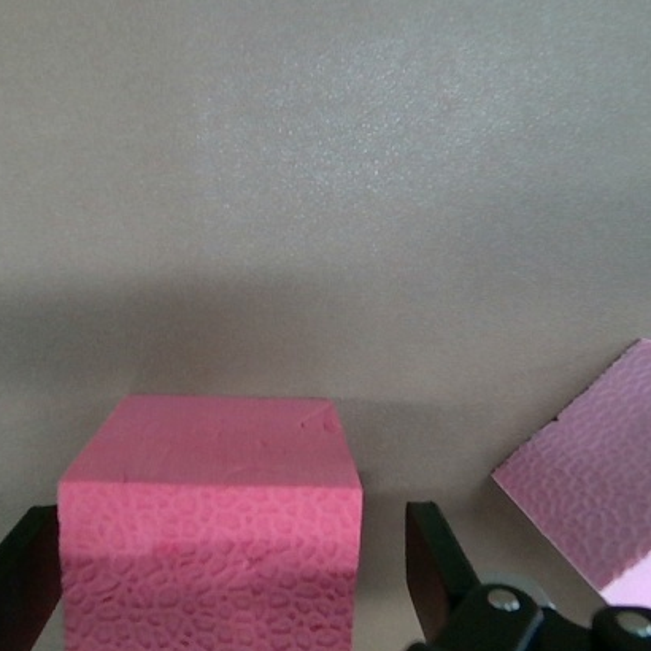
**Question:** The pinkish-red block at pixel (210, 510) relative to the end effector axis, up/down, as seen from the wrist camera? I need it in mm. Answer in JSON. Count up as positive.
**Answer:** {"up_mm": 23}

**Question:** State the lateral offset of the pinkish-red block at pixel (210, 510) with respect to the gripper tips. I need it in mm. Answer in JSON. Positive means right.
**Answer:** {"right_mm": -2}

